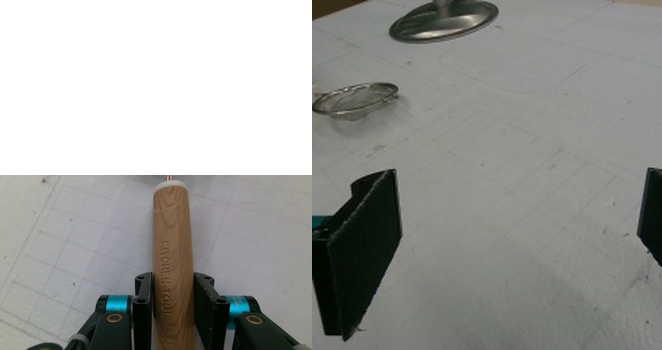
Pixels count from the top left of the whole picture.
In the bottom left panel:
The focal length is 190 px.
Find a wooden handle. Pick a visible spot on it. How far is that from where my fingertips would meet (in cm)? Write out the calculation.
Where the fingertips would meet: at (170, 292), depth ≈ 11.4 cm
Wooden handle: at (172, 240), depth ≈ 9.2 cm
Ahead = object depth − fingertip depth = 9.2 − 11.4 = -2.2 cm
Right of the fingertips ≈ -0.1 cm
Down from the fingertips ≈ -2.6 cm
Distance = √(ahead² + right² + down²) = √((-2.2)² + (-0.1)² + (-2.6)²) = 3.4 cm
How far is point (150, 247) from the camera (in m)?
0.124
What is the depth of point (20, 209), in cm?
14.4
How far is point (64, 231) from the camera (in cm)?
13.5
